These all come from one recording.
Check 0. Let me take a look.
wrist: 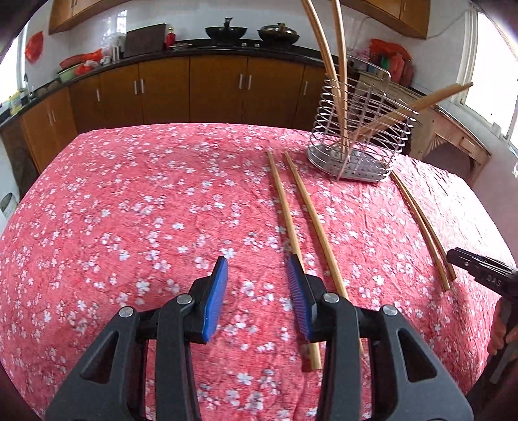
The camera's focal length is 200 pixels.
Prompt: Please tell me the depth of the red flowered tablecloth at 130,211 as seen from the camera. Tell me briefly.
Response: Close to 174 mm.

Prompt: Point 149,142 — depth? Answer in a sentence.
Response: It's about 271 mm away.

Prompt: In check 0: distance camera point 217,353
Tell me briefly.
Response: Depth: 103 mm.

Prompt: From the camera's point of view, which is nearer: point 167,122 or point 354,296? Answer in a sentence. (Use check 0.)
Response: Point 354,296 is closer to the camera.

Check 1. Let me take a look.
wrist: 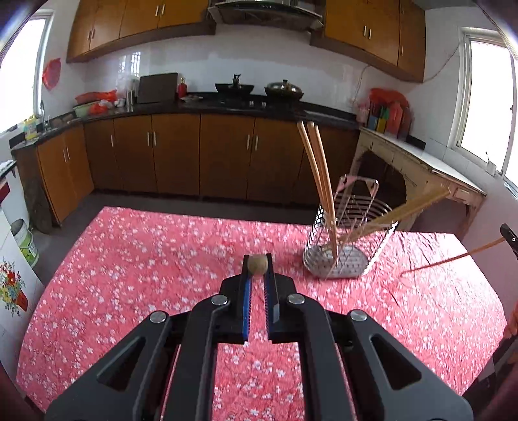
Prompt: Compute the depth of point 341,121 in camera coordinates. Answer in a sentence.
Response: Point 341,121 sits about 1463 mm away.

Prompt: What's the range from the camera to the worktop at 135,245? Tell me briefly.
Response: Depth: 325 mm.

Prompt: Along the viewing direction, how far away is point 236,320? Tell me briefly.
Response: About 71 mm.

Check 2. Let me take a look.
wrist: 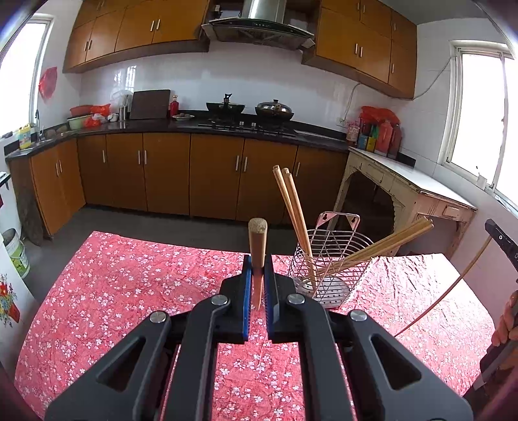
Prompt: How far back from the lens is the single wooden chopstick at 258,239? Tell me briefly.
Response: Approximately 95 mm.

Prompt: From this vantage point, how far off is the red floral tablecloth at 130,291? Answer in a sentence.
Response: It's 286 mm away.

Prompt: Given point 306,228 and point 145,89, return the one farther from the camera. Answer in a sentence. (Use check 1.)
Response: Point 145,89 is more distant.

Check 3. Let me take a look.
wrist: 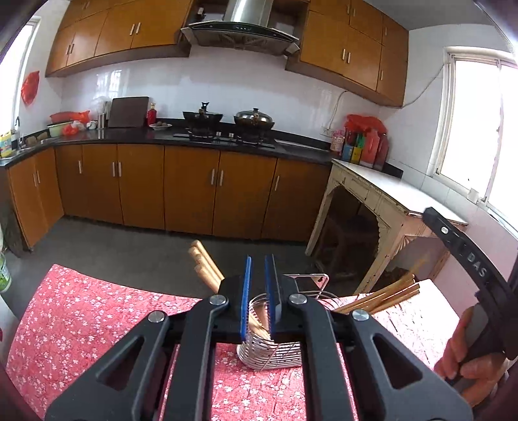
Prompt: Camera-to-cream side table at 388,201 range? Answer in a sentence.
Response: The cream side table at 388,201 sits about 735 mm away.

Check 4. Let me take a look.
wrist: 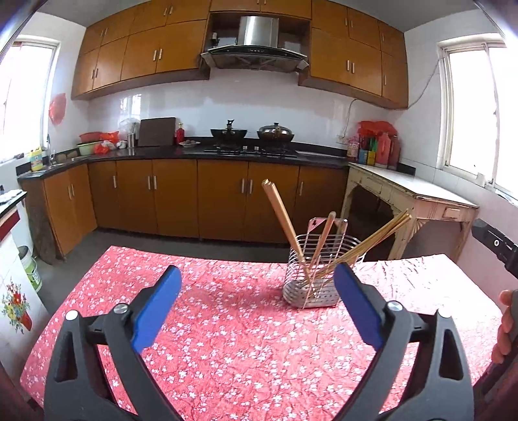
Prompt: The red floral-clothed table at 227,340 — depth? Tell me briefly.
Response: 277 mm from the camera.

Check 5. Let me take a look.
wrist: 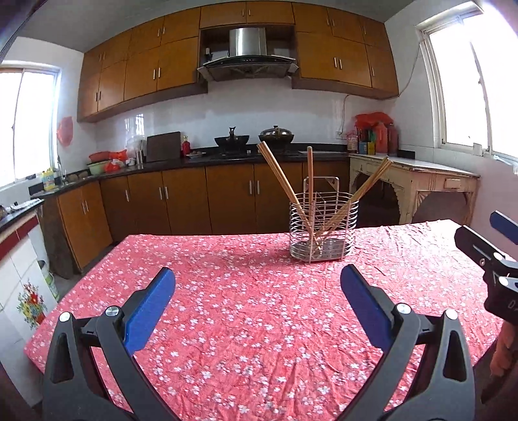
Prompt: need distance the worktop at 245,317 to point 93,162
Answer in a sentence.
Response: My estimate is 2426 mm.

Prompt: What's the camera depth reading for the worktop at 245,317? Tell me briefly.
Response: Roughly 265 mm.

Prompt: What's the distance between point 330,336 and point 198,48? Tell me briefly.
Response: approx 2049 mm

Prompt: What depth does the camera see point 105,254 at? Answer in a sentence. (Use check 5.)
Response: It's about 1464 mm away.

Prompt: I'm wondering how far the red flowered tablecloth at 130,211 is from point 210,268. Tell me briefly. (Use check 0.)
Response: approx 108 mm

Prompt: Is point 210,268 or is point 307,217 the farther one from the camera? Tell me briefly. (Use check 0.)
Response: Probably point 307,217.

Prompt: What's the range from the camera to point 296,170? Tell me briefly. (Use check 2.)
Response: 1411 mm or so.

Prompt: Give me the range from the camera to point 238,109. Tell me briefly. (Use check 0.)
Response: Looks like 1242 mm.

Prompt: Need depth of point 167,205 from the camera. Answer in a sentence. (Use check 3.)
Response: It's about 1329 mm away.

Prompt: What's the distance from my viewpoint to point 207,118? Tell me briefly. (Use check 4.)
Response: Looks like 1755 mm.

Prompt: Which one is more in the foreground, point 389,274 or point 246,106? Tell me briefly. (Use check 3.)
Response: Point 389,274, by the look of it.

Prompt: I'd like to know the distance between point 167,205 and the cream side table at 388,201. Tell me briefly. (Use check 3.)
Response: Straight line: 1352 mm.

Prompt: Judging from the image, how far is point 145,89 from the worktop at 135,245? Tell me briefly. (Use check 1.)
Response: Close to 1835 mm.

